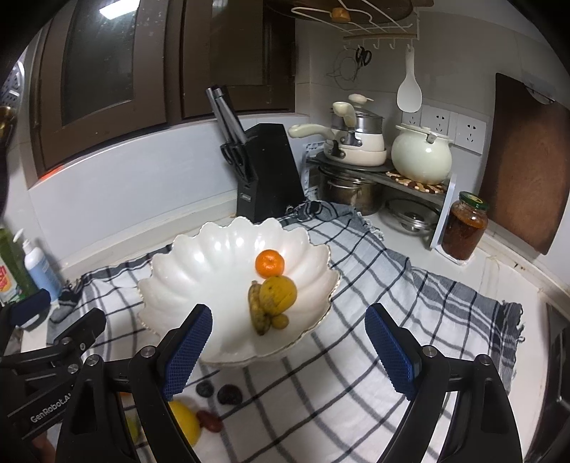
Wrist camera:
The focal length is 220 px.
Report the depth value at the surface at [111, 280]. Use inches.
13.6 in.

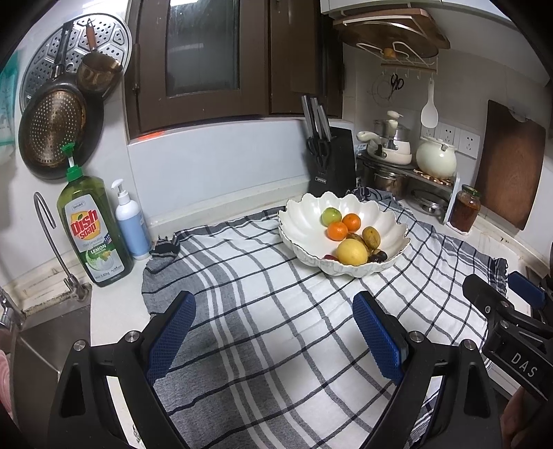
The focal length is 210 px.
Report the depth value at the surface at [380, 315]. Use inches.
3.2 in.

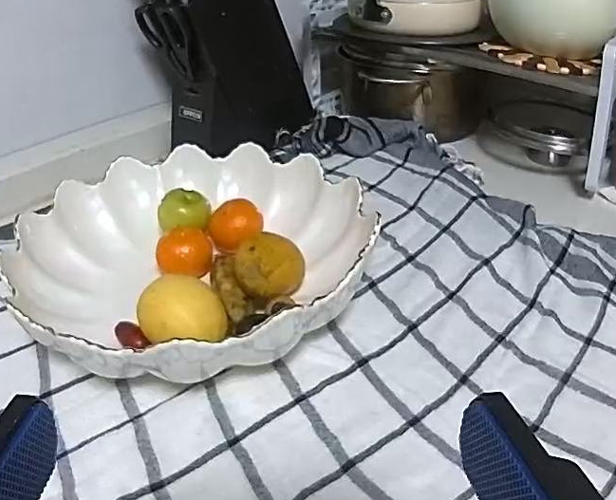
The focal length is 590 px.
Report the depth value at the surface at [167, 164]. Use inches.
21.3 in.

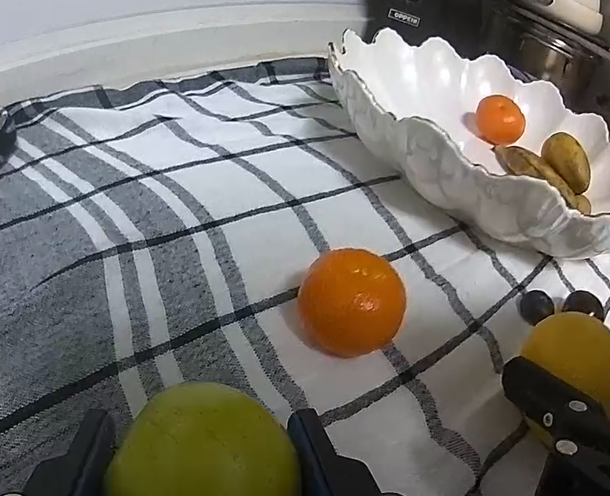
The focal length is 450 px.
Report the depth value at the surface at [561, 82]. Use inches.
22.7 in.

